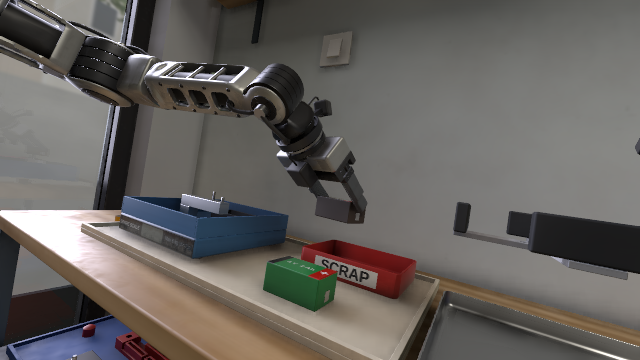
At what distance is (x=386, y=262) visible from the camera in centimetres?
48.7

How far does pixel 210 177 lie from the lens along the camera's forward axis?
3.027 ft

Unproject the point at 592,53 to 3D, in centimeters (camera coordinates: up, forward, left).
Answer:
(21.5, 46.7, -46.4)

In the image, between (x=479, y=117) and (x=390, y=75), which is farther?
(x=390, y=75)

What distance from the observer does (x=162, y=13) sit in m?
0.847

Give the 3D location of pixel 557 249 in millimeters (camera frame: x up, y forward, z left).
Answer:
(-47, 186, -161)

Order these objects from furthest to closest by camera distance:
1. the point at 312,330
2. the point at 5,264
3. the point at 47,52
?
the point at 5,264 → the point at 47,52 → the point at 312,330

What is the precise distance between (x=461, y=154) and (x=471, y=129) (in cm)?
5.3

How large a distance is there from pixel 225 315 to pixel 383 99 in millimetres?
549

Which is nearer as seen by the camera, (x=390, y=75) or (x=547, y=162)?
(x=547, y=162)

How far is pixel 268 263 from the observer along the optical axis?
0.332 m

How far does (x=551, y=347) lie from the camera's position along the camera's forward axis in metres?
0.290

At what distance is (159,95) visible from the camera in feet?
1.308

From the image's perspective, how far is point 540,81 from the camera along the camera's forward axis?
49.9cm

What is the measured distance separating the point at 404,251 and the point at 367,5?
0.603 meters

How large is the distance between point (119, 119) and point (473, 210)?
3.200ft

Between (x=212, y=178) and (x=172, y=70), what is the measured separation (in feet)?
1.850

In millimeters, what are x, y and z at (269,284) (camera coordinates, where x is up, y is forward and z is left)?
(-125, 328, 60)

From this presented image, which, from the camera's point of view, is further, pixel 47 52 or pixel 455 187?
pixel 455 187

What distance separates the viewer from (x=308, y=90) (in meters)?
0.754

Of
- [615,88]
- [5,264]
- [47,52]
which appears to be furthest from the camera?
[5,264]

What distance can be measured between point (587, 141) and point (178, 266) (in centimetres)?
66.2

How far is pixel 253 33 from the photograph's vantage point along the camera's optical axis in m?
0.872
